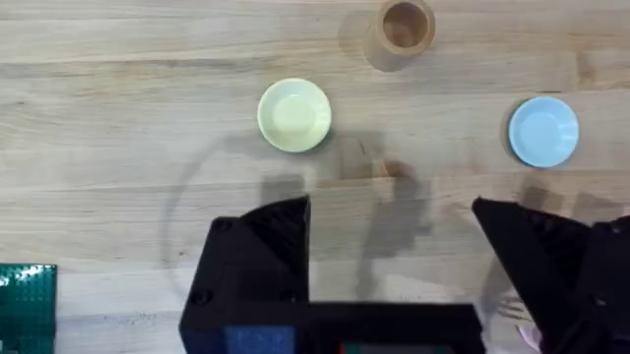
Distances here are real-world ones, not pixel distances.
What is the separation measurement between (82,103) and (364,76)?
12.16 inches

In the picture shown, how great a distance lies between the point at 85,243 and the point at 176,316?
0.13m

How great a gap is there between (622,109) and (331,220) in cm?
36.1

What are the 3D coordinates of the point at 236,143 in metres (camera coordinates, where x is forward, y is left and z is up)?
(0.395, 0.083, 0.041)

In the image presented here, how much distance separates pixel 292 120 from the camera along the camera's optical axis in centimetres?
39.3

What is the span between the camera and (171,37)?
15.31 inches

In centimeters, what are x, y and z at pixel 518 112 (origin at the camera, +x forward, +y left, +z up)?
(39.8, -22.9, 7.6)

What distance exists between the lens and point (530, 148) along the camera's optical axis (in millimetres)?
405

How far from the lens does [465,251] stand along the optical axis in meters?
0.41

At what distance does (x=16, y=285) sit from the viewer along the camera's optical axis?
0.39 m

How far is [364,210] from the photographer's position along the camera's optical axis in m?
0.40

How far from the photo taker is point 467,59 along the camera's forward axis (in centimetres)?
40.4

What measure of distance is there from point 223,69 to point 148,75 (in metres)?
0.08

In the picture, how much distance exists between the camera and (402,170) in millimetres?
405

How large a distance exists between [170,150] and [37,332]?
24.4 cm

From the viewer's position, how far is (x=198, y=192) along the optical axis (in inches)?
15.54

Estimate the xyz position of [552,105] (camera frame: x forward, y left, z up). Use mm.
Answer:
(401, -270, 84)

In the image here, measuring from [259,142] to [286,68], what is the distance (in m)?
0.09
